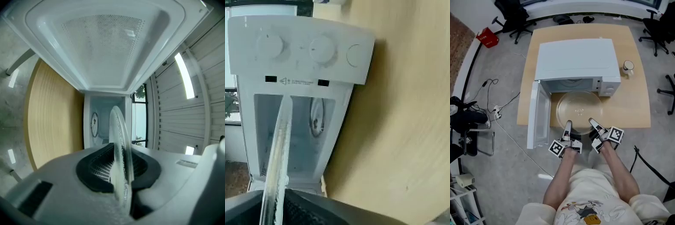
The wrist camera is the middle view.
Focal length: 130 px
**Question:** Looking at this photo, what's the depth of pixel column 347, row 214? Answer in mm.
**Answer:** Roughly 66mm from the viewpoint.

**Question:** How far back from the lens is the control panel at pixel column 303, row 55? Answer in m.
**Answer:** About 0.205m from the camera.

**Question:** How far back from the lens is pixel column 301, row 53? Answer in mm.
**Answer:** 202mm or so.

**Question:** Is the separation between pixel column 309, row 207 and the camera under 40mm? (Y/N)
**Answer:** N

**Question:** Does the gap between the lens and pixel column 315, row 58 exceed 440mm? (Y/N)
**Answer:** N

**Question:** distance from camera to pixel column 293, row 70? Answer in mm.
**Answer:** 213mm.

